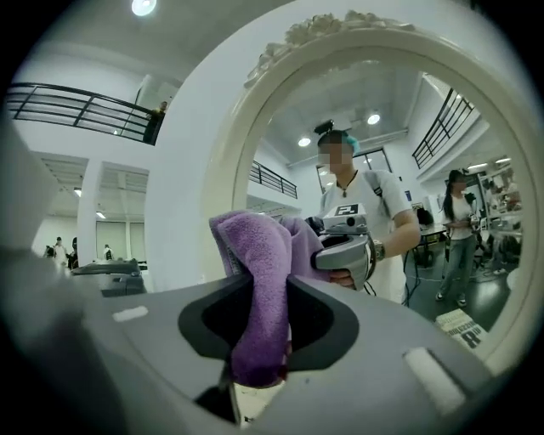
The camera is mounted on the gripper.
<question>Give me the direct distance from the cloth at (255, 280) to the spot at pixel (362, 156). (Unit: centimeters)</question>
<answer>691.0 cm</answer>
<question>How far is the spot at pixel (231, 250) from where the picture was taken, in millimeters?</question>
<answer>108 mm</answer>
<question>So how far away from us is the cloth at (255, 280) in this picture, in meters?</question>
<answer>0.096 m</answer>
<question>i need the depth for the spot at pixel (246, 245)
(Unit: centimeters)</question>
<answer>10.6 cm</answer>
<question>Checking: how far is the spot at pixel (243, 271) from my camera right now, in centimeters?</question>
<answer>10.4 cm</answer>
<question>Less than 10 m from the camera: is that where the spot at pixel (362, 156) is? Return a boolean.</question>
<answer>True</answer>
